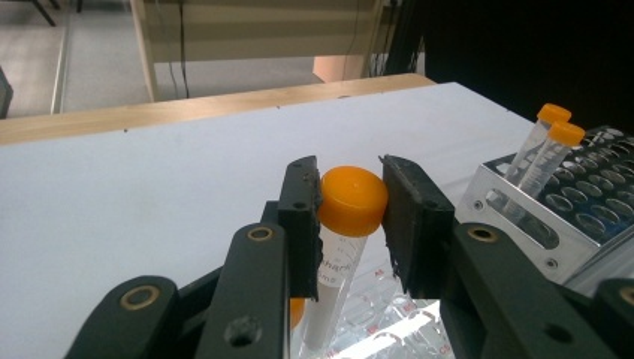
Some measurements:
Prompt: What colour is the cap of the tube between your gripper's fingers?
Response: The cap is orange.

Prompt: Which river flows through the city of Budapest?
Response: The Danube

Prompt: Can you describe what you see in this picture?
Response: A black gripper is holding a capped plastic tube over a white tabletop, with more tubes standing in a metal rack on the right.

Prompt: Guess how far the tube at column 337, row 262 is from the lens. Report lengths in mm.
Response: 112 millimeters.

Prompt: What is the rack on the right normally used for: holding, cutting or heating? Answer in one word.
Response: Holding

